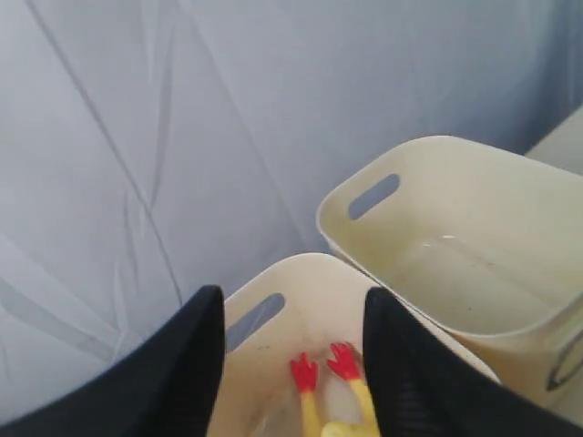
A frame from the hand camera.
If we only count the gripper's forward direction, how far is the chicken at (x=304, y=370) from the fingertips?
About 27.6 centimetres.

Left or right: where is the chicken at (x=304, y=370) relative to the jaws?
Right.

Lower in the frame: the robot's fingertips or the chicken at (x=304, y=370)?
The chicken at (x=304, y=370).

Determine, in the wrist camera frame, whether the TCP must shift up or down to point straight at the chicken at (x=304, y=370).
Down.

